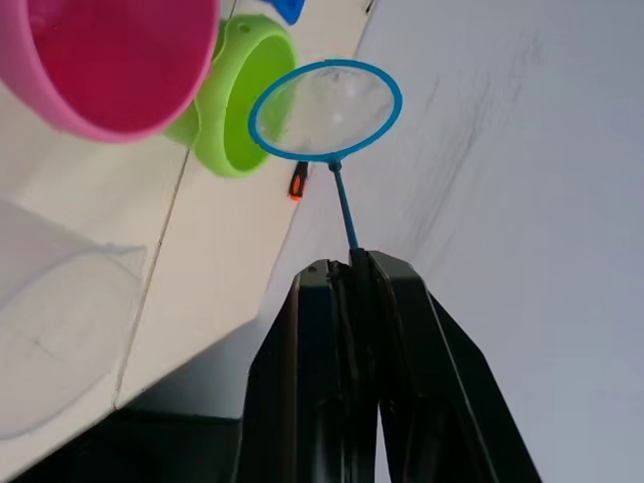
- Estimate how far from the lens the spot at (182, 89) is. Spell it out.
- Twenty-one centimetres
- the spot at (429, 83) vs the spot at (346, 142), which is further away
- The spot at (429, 83)
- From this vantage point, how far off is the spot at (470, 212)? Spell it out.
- Sixty-five centimetres
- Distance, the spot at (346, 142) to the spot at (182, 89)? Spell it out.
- Nine centimetres
